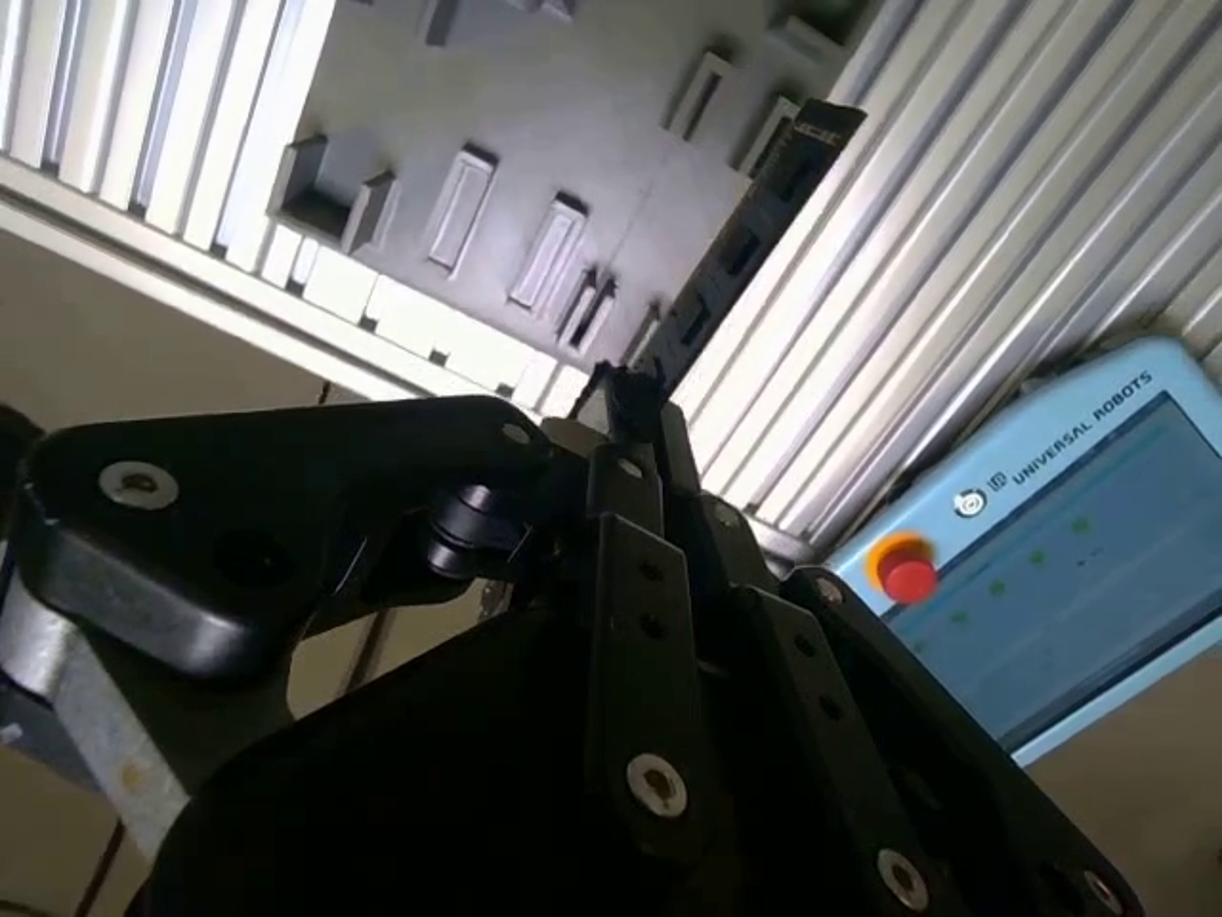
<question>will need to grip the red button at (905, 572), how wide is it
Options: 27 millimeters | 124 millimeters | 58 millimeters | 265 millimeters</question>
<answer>27 millimeters</answer>
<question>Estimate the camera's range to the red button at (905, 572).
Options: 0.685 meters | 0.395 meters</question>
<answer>0.395 meters</answer>
